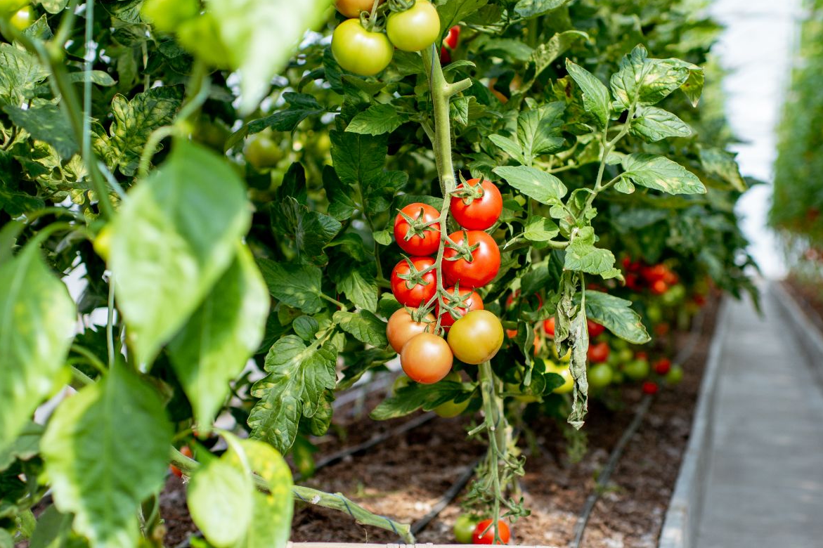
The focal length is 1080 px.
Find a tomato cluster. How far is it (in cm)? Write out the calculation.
Position in the image: (455, 287)
Opposite edges: (431, 382), (469, 179)
Size in the image = sqrt((469 - 431)**2 + (382 - 179)**2) = 207 px
True size ~ 19.0 cm
Distance from the camera = focal length * true size / size in the image = 1080 * 19.0 / 207 = 99.1 cm
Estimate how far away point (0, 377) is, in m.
0.64
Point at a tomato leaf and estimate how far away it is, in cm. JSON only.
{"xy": [108, 466], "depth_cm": 67.6}
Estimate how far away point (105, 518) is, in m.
0.67
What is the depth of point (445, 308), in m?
1.00
